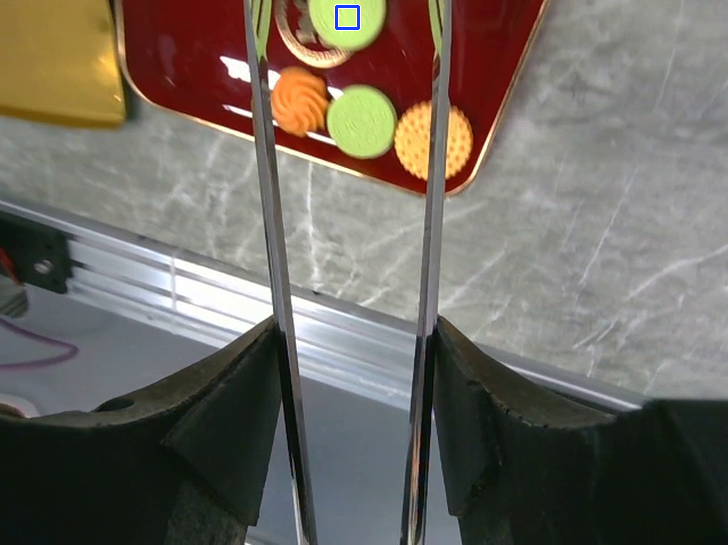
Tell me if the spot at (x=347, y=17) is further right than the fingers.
No.
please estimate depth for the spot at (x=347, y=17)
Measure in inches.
9.9in.
